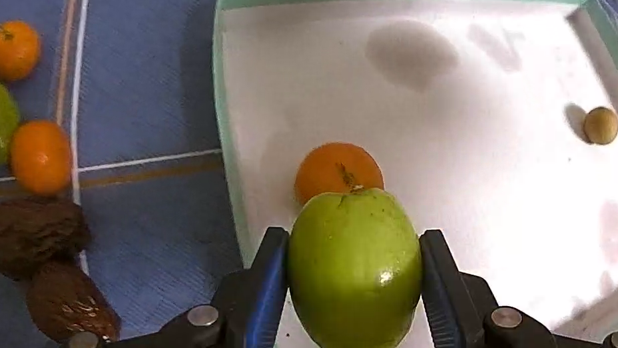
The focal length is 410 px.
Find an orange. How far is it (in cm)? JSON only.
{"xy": [340, 168], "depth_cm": 16.8}
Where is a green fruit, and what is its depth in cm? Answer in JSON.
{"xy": [355, 271], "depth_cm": 9.7}
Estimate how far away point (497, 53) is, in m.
0.262
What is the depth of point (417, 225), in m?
0.199
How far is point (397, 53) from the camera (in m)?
0.240
